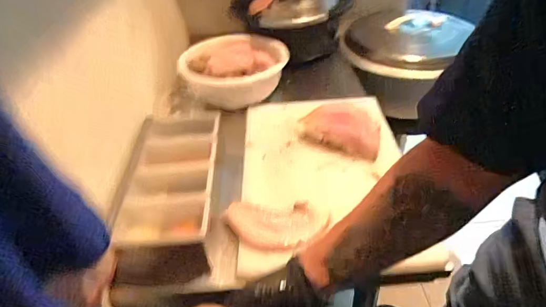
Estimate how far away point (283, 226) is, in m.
0.543
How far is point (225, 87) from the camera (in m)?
0.837
